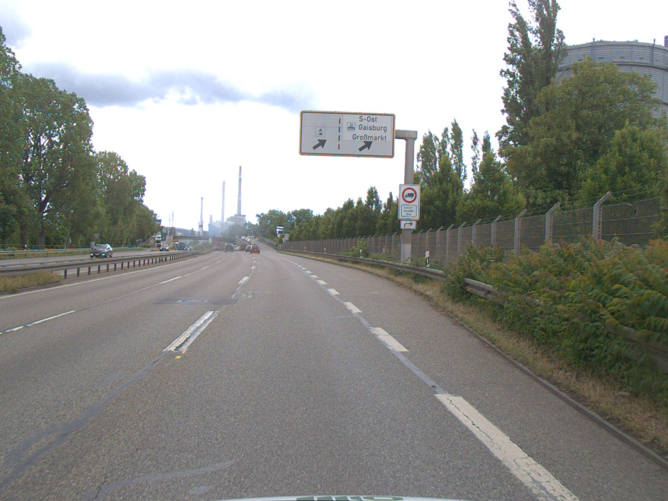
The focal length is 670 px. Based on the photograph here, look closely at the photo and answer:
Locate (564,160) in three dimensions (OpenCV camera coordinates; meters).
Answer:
(16.00, -5.98, 47.26)

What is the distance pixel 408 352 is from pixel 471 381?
7.00 ft

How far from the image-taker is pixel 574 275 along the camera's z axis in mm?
8043

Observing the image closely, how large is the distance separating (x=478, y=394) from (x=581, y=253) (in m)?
3.37

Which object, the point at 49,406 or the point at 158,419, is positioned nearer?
the point at 158,419

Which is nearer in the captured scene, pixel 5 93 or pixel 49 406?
pixel 49 406

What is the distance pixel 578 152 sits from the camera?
47722 mm

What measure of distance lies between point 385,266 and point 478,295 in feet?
80.7

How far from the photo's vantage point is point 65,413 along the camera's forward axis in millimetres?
6097

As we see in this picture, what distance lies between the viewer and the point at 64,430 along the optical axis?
18.2ft

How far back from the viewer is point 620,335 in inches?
271

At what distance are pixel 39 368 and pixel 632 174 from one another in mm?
22684

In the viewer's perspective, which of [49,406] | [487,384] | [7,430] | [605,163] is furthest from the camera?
[605,163]

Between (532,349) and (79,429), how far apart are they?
5902 millimetres

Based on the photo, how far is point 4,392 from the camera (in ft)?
22.8

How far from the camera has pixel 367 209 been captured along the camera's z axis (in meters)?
65.4

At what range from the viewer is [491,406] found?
651cm

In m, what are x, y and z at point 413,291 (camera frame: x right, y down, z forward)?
(2.75, 1.34, 23.40)

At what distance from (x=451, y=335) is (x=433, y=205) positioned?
98.4ft

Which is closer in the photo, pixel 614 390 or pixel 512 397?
pixel 614 390

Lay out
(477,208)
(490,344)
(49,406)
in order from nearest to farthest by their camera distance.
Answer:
(49,406) → (490,344) → (477,208)

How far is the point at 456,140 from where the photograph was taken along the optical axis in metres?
73.4

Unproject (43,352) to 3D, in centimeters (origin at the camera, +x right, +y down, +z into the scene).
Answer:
(-410, 137, 938)
